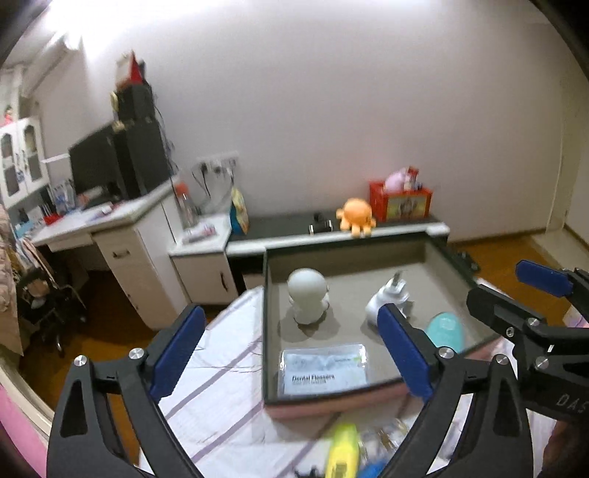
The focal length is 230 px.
The desk at (110, 217) appears at a camera distance of 747mm.
Given the grey tray at (266, 316) and the red box at (399, 200), the farther one from the lens is the red box.
The straight-line distance between the teal oval case at (445, 329) and the grey tray at (266, 316) is 204mm.
In the comparison between the teal oval case at (445, 329) and the surface at (373, 130), the closer to the camera is the teal oval case at (445, 329).
